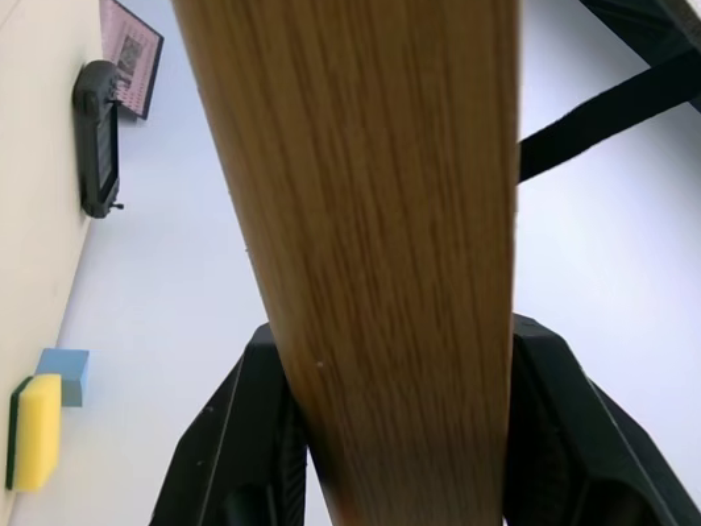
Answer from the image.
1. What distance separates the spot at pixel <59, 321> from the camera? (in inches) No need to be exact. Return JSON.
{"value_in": 22}
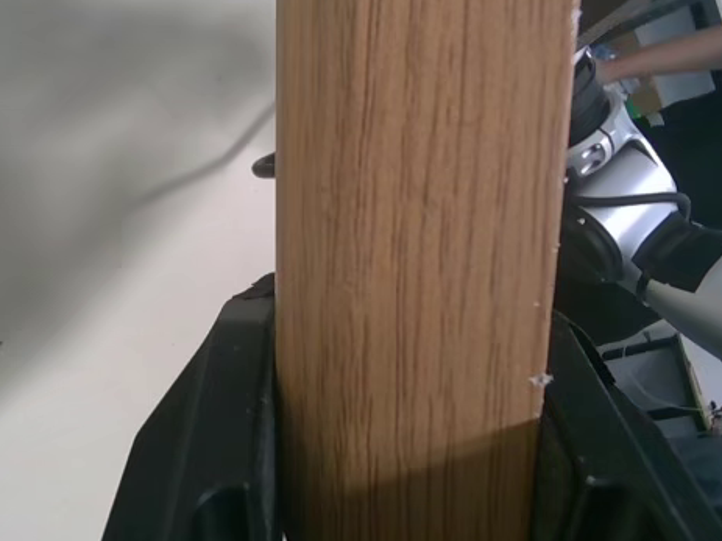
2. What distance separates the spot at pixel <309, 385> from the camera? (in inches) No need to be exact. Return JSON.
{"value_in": 3}
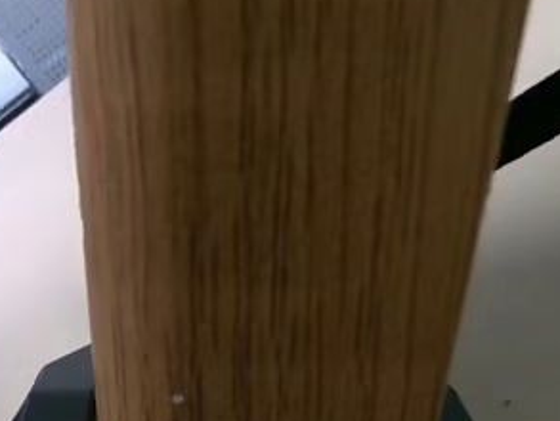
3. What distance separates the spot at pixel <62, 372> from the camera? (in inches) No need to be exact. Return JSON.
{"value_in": 3}
